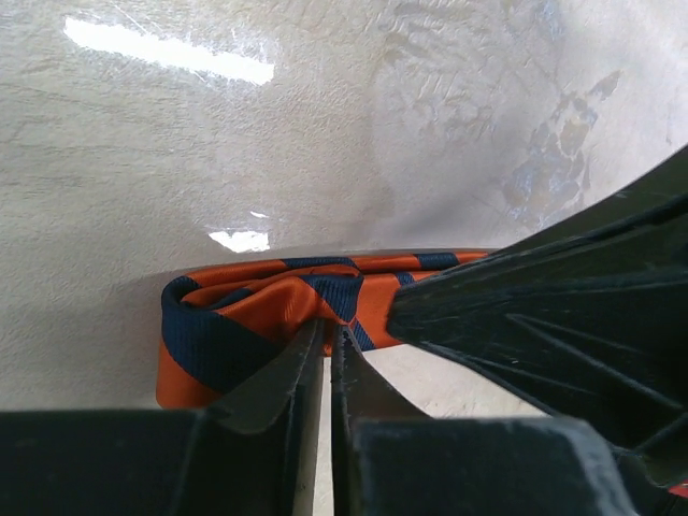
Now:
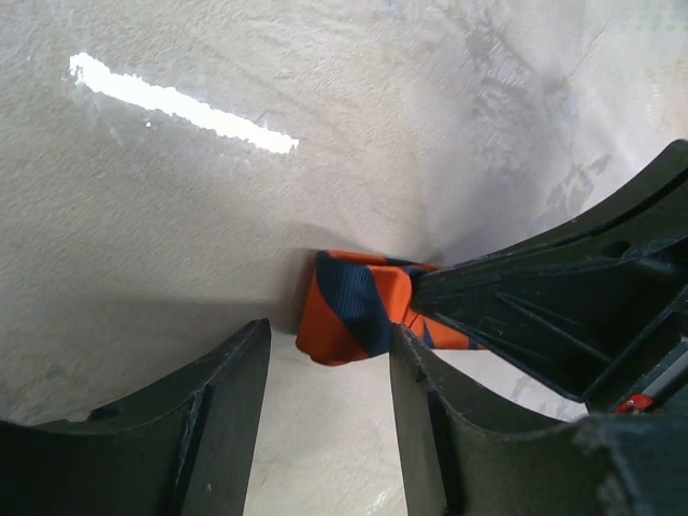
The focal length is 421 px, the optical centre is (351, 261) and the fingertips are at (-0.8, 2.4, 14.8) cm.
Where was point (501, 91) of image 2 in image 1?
[430, 19]
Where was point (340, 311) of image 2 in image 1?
[191, 368]
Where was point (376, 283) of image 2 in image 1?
[245, 322]
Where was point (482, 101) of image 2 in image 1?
[400, 38]
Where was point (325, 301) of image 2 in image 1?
[175, 361]
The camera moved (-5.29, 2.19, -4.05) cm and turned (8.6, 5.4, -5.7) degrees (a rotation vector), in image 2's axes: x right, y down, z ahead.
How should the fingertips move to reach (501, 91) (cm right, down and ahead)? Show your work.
Same point in image 1: (430, 19)
Lens distortion: small
Corrected for the turn = (430, 19) rotated by (-8.6, -5.4, 5.7) degrees = (404, 106)
Parallax in x = 404 - 501 = -97 px
Pixels from centre = 404 - 351 = 53 px
Depth = (focal length * move right - pixels from centre * move ahead) / parallax = (421 * (-5.29) - 53 * (-4.05)) / (-97) = (-2227.09 - (-214.65)) / (-97) = -2012.44 / (-97) = 20.7 cm
Right of the camera = (x - centre x) * depth / focal length = (501 - 351) * 20.7 / 421 = 7.4 cm
Down from the camera = (y - centre y) * depth / focal length = (91 - 261) * 20.7 / 421 = -8.4 cm
Offset = (right, down, depth) - fingertips = (7.4, -8.4, 20.7) - (-0.8, 2.4, 14.8) = (8.2, -10.8, 5.9) cm
Between the fingers? no
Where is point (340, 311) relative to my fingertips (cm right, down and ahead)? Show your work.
Same point in image 1: (191, 368)
Lens distortion: small
Corrected for the turn = (191, 368) rotated by (-8.6, -5.4, 5.7) degrees = (120, 424)
Parallax in x = 120 - 340 = -220 px
Pixels from centre = 120 - 351 = -231 px
Depth = (focal length * move right - pixels from centre * move ahead) / parallax = (421 * (-5.29) - (-231) * (-4.05)) / (-220) = (-2227.09 - 935.55) / (-220) = -3162.64 / (-220) = 14.4 cm
Right of the camera = (x - centre x) * depth / focal length = (340 - 351) * 14.4 / 421 = -0.4 cm
Down from the camera = (y - centre y) * depth / focal length = (311 - 261) * 14.4 / 421 = 1.7 cm
Offset = (right, down, depth) - fingertips = (-0.4, 1.7, 14.4) - (-0.8, 2.4, 14.8) = (0.4, -0.7, -0.4) cm
Between the fingers? yes
